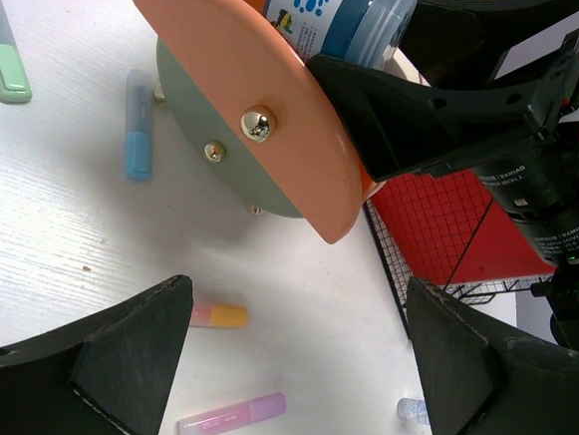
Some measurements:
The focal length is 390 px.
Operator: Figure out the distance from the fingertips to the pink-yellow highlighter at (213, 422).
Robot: 30.5 centimeters
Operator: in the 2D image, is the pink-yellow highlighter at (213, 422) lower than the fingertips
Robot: yes
